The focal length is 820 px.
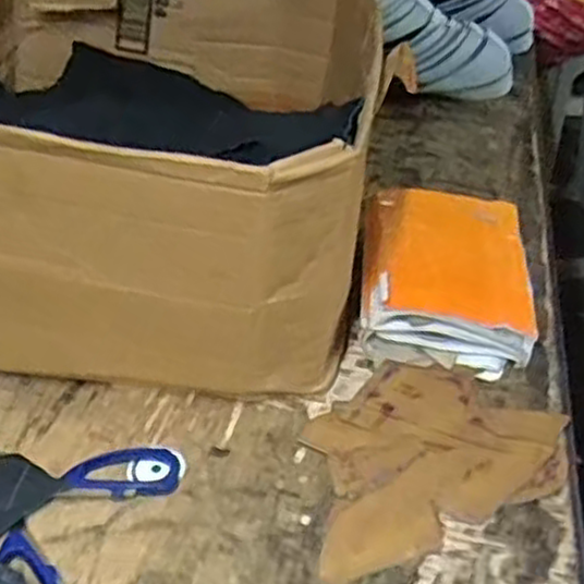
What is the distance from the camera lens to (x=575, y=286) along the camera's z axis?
75.34 inches

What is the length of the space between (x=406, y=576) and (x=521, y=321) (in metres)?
0.23

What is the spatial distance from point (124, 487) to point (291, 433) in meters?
0.13

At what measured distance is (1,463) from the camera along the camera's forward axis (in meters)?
0.58

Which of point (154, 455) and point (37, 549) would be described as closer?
point (37, 549)

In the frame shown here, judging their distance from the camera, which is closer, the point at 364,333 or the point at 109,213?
the point at 109,213

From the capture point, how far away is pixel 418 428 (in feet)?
1.95

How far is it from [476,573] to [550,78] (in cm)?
145.1

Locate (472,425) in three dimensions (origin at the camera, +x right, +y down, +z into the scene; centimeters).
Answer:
(13.1, 9.7, 59.6)

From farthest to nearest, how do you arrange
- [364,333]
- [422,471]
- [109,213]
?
[364,333] > [422,471] > [109,213]

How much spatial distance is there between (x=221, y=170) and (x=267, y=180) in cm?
2.6

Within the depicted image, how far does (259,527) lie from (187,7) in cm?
52.2

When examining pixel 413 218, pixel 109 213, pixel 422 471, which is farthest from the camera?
pixel 413 218

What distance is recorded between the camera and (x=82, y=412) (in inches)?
24.54

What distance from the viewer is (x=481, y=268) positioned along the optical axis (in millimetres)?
698

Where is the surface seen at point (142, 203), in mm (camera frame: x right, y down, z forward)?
(-89, -53, 489)

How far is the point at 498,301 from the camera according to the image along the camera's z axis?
0.67m

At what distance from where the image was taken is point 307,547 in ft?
1.72

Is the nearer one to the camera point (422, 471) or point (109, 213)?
point (109, 213)

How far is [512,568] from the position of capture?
1.678ft

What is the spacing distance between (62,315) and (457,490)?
29.5 cm

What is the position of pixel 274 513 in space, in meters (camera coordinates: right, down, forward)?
(-0.012, 0.149, 0.549)

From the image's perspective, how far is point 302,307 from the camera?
565 mm
